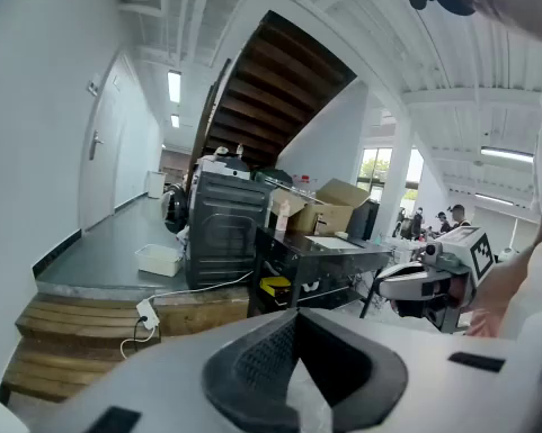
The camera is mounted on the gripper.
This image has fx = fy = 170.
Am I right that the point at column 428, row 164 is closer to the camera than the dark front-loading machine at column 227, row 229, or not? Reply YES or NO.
NO
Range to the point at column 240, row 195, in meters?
1.151
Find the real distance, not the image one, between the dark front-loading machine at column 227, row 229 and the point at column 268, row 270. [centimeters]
52.3
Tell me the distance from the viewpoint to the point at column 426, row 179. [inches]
141.0
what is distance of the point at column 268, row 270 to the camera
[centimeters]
141.0
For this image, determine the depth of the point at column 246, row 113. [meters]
2.116
